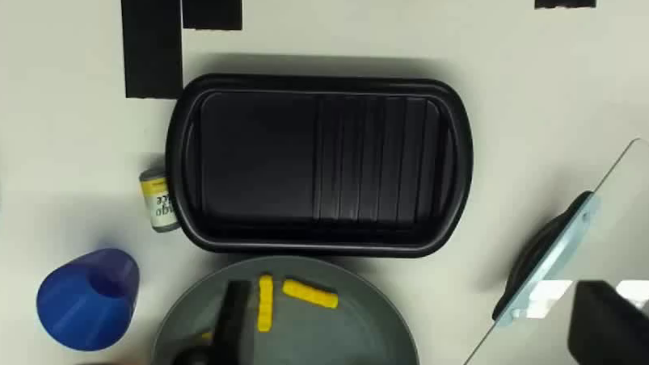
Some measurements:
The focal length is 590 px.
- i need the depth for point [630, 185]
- 54.6 cm
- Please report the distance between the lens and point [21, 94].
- 51.6 cm
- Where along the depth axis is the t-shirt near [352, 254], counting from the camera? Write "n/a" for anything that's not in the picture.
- n/a
